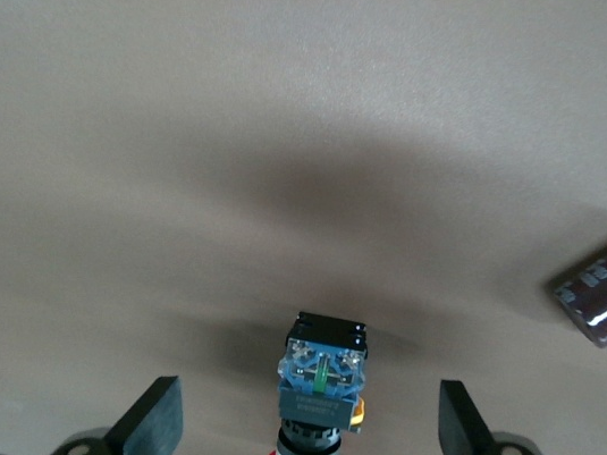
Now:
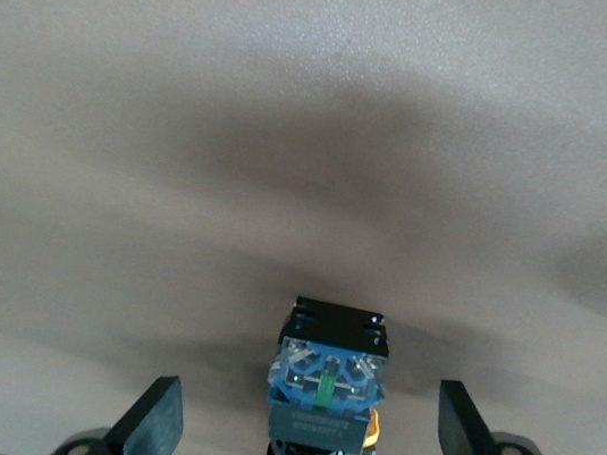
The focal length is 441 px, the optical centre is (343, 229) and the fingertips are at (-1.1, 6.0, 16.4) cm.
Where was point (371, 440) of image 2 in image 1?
[357, 419]
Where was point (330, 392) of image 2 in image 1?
[324, 380]
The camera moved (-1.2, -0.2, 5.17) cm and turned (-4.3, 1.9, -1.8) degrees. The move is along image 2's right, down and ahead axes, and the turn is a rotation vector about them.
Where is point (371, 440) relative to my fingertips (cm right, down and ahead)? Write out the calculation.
Match in image 1: (357, 419)
Lens distortion: small
Without the rotation = (357, 419) rotated by (4.3, -1.9, 1.8) degrees = (337, 381)
Disparity in y = 381 - 440 = -59 px
Pixels from centre = 381 - 229 = 152 px
Depth = (focal length * move down - pixels from centre * move ahead) / disparity = (441 * (-0.2) - 152 * 5.17) / (-59) = (-88.2 - 785.84) / (-59) = -874.04 / (-59) = 14.8 cm
Right of the camera = (x - centre x) * depth / focal length = (371 - 343) * 14.8 / 441 = 0.9 cm
Down from the camera = (y - centre y) * depth / focal length = (440 - 229) * 14.8 / 441 = 7.1 cm
From the fingertips = (right, down, depth) - fingertips = (0.9, 7.1, 14.8) - (-1.1, 6.0, 16.4) = (2.0, 1.1, -1.6) cm
Would closing now pinch that exact spot? maybe
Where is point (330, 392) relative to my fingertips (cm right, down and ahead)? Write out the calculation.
Match in image 1: (324, 380)
Lens distortion: small
Without the rotation = (324, 380) rotated by (4.3, -1.9, 1.8) degrees = (306, 343)
Disparity in y = 343 - 392 = -49 px
Pixels from centre = 343 - 229 = 114 px
Depth = (focal length * move down - pixels from centre * move ahead) / disparity = (441 * (-0.2) - 114 * 5.17) / (-49) = (-88.2 - 589.38) / (-49) = -677.58 / (-49) = 13.8 cm
Right of the camera = (x - centre x) * depth / focal length = (330 - 343) * 13.8 / 441 = -0.4 cm
Down from the camera = (y - centre y) * depth / focal length = (392 - 229) * 13.8 / 441 = 5.1 cm
From the fingertips = (right, down, depth) - fingertips = (-0.4, 5.1, 13.8) - (-1.1, 6.0, 16.4) = (0.7, -0.9, -2.6) cm
Would closing now pinch that exact spot? maybe
